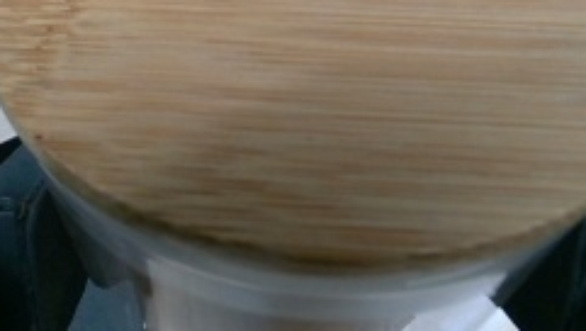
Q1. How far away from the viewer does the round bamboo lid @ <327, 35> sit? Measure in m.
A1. 0.047

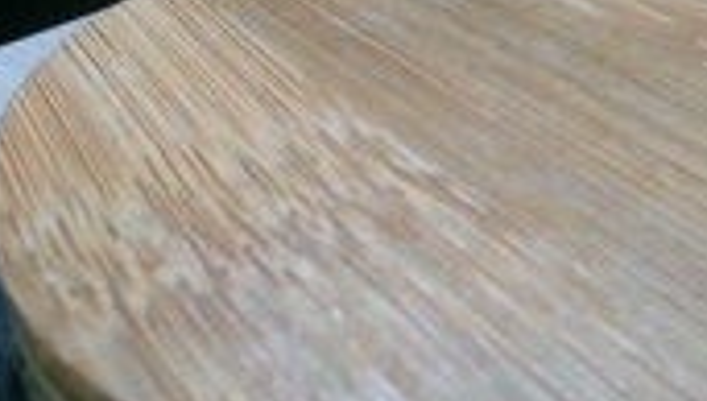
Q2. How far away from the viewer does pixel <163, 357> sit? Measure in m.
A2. 0.062

